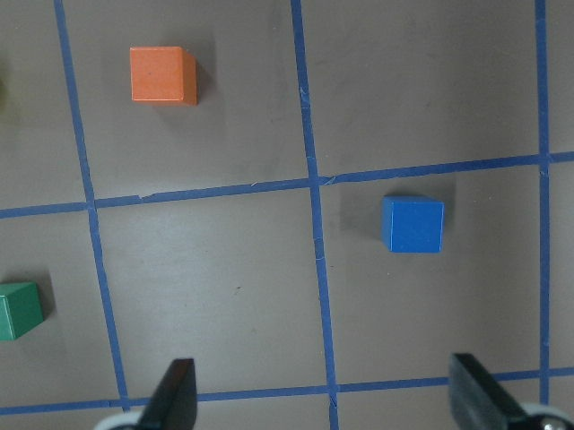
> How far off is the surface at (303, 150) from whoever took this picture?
about 43.8 cm
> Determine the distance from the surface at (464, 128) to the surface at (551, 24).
about 12.8 cm
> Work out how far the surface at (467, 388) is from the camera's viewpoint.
about 12.9 cm
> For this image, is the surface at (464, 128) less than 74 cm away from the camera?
yes
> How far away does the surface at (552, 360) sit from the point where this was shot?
about 46.1 cm
